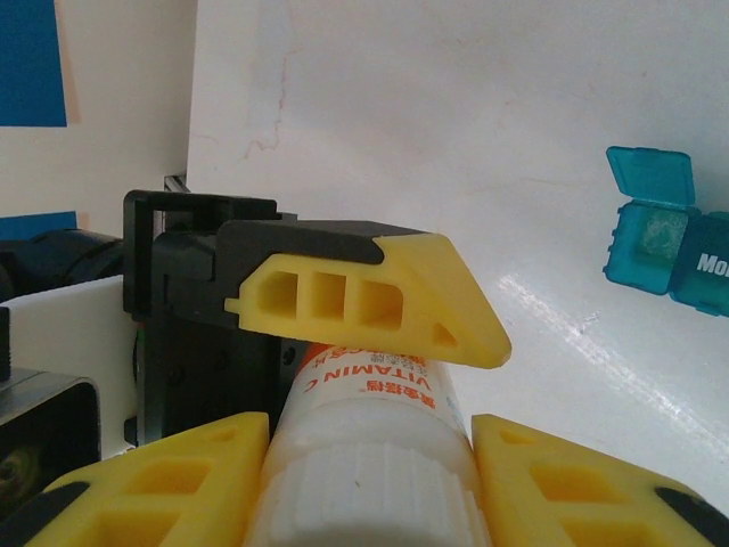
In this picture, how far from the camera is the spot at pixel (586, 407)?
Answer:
25.3 cm
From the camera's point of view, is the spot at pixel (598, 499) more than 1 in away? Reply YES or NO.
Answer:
YES
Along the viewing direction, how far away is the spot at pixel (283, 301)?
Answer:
10.8 cm
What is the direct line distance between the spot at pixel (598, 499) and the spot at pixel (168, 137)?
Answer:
70.5 cm
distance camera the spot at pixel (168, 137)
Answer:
65.0 cm
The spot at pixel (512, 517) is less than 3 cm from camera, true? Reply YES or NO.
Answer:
NO
